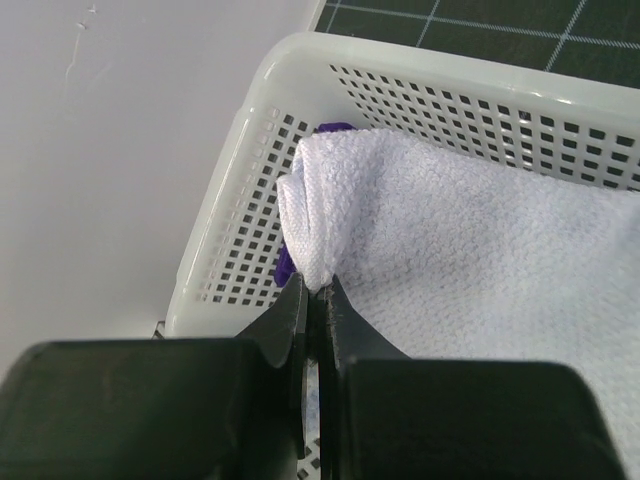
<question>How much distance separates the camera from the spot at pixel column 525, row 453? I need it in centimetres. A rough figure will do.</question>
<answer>3</answer>
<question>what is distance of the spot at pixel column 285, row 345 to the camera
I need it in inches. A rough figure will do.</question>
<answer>3</answer>
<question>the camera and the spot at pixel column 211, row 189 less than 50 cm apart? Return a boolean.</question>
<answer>true</answer>
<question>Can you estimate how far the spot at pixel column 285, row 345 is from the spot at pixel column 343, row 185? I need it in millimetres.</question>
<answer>78</answer>
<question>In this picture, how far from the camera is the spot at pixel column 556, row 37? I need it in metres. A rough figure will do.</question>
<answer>0.26</answer>
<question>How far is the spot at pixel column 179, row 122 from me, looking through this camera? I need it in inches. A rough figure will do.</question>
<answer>15</answer>
